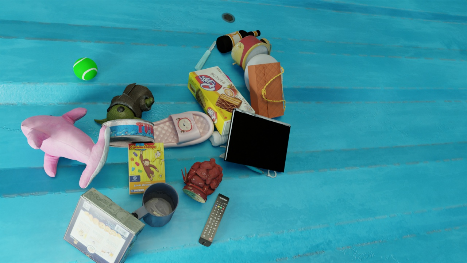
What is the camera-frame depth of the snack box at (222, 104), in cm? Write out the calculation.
Edges: (189, 73), (229, 125)
Physical size across the line of sight ≈ 20.3 cm
Size in pixels = √((229 - 189)² + (125 - 73)²) = 66 px
Focal length ≈ 330 px
Distance = focal length · physical size / size in pixels = 330 · 20.3 / 66 = 101.5 cm
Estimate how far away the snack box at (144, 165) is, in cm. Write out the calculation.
Edges: (141, 143), (141, 193)
Physical size across the line of sight ≈ 13.1 cm
Size in pixels = 193 - 143 = 50 px
Distance = focal length · physical size / size in pixels = 330 · 13.1 / 50 = 86.5 cm
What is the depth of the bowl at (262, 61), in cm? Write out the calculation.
Edges: (246, 86), (274, 58)
Physical size across the line of sight ≈ 13.4 cm
Size in pixels = √((274 - 246)² + (86 - 58)²) = 40 px
Distance = focal length · physical size / size in pixels = 330 · 13.4 / 40 = 110.5 cm
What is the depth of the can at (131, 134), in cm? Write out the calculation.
Edges: (102, 125), (152, 123)
Physical size across the line of sight ≈ 12.9 cm
Size in pixels = √((152 - 102)² + (125 - 123)²) = 50 px
Distance = focal length · physical size / size in pixels = 330 · 12.9 / 50 = 85.1 cm
